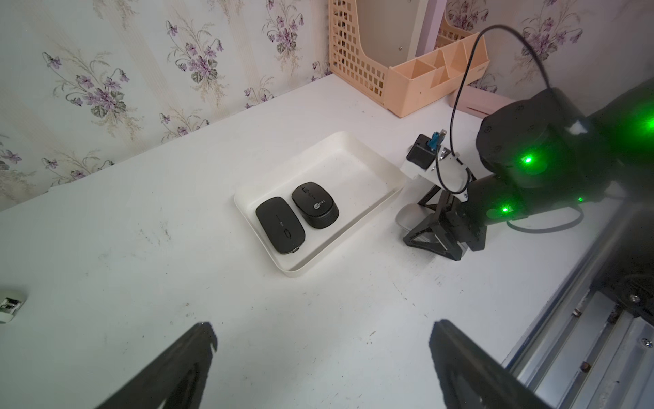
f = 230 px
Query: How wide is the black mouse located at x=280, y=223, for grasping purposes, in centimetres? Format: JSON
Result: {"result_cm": 5.6}
